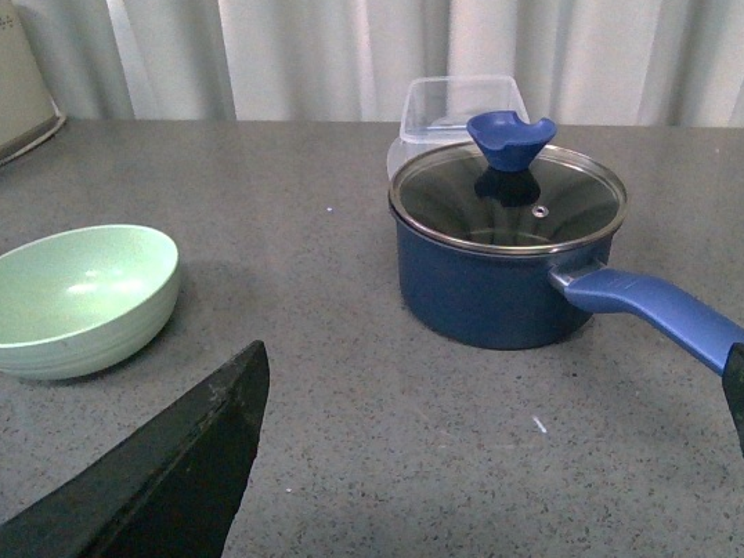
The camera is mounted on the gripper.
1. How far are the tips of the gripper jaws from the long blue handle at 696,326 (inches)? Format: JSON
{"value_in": 7.3}
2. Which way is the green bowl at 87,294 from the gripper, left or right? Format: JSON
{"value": "left"}
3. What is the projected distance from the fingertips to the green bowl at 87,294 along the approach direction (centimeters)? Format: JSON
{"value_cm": 25.3}
